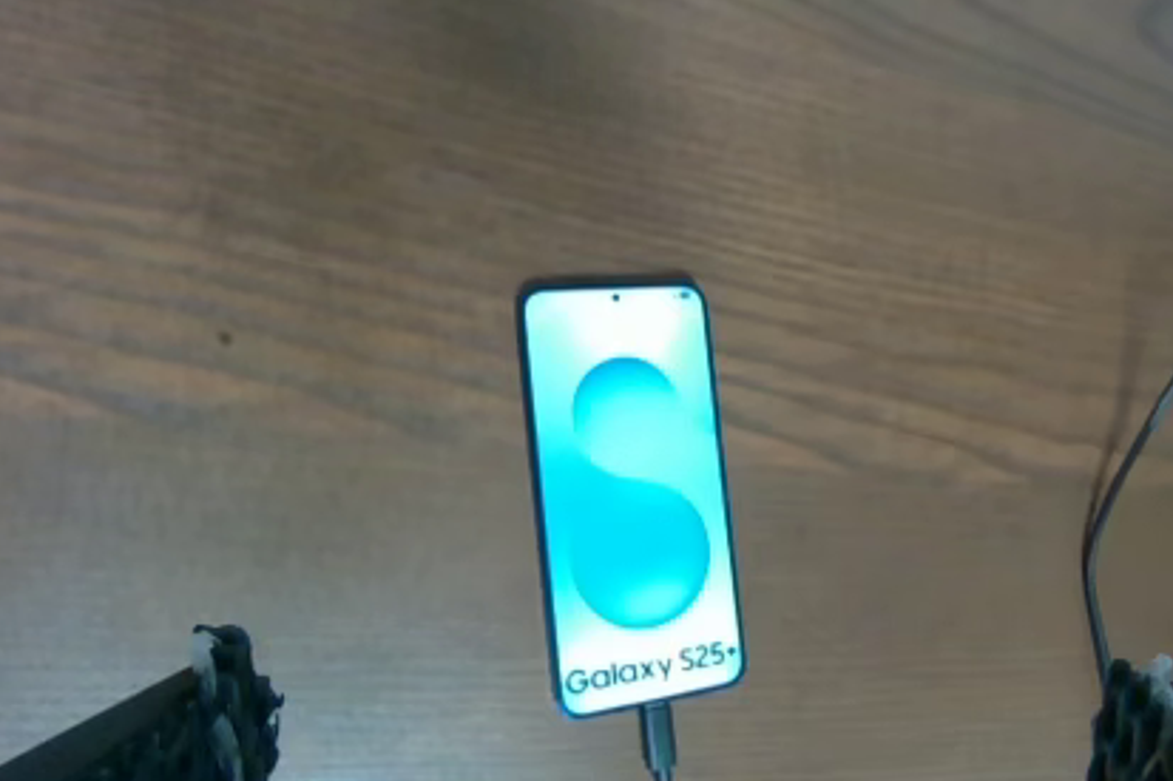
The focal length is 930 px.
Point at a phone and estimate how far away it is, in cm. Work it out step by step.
Location: (614, 350)
Edge pixels: (609, 280), (652, 701)
Size in pixels = sqrt((652 - 609)**2 + (701 - 280)**2) = 423 px
True size ~ 15.8 cm
Distance from the camera = focal length * true size / size in pixels = 930 * 15.8 / 423 = 34.7 cm
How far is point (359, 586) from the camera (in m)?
0.31
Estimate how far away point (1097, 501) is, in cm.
45.3
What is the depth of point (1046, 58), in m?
0.47
